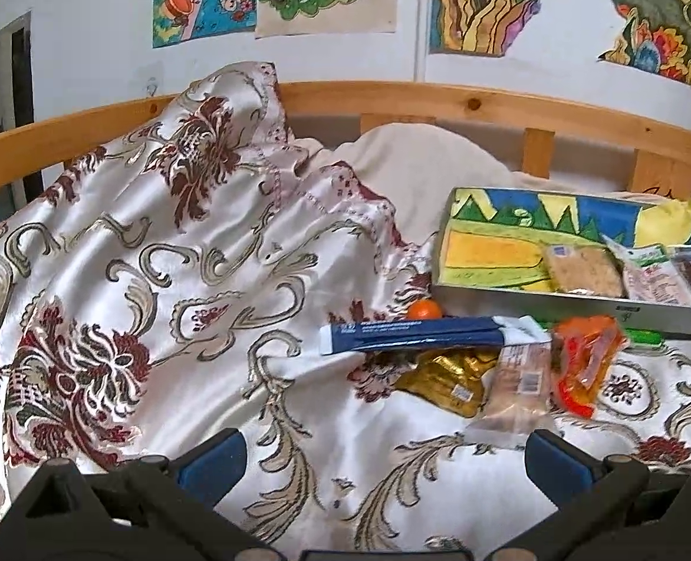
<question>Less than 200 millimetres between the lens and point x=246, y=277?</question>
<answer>no</answer>
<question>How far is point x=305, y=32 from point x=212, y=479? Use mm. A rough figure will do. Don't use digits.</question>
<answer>seven hundred seventy millimetres</answer>
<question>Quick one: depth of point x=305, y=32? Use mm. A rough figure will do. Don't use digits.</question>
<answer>six hundred ninety-three millimetres</answer>
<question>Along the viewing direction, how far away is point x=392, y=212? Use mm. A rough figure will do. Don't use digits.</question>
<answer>five hundred twenty-five millimetres</answer>
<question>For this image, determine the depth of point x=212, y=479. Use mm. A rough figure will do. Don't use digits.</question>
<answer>one hundred nine millimetres</answer>
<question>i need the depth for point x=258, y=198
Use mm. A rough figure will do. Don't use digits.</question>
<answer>four hundred ninety-seven millimetres</answer>
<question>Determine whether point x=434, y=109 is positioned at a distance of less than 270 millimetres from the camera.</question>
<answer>no</answer>
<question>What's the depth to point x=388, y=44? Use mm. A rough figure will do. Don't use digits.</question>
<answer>six hundred sixty-nine millimetres</answer>
